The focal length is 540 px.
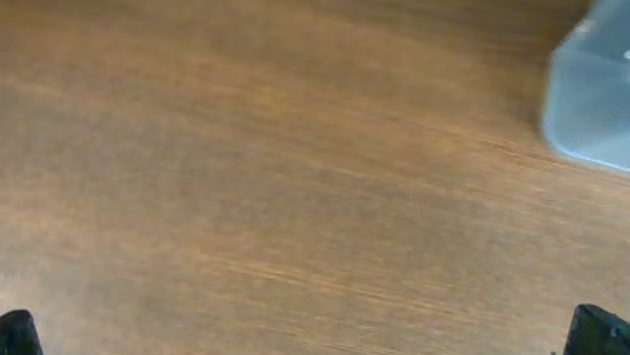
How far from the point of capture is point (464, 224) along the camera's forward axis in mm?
326

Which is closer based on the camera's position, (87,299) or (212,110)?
(87,299)

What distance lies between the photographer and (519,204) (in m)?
0.331

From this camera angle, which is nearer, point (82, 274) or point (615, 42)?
point (615, 42)

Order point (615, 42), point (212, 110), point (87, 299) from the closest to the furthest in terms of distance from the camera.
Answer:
point (615, 42), point (87, 299), point (212, 110)

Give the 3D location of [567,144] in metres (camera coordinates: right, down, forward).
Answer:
(0.153, -0.021, 0.329)

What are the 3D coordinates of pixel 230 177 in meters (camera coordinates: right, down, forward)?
(-0.049, 0.000, 0.319)

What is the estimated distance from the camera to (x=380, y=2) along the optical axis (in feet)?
1.137

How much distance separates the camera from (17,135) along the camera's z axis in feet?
1.025

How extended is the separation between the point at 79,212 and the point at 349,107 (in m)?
0.170

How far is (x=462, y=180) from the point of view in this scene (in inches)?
13.01

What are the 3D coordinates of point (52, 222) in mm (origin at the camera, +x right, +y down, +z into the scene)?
(-149, 25, 306)

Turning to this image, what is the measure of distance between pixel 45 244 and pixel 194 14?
0.532 ft

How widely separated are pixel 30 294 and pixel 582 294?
31.6 cm

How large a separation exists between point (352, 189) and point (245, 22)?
0.407 ft

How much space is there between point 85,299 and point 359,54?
0.216m

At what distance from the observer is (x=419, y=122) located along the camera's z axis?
0.335 m

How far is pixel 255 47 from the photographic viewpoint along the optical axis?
0.334 meters

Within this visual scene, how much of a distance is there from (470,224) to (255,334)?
0.141 m

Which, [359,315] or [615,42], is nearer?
[615,42]

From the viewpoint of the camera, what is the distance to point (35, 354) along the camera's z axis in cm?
9.6

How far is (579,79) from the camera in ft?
1.024

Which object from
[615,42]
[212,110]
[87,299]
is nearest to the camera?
[615,42]
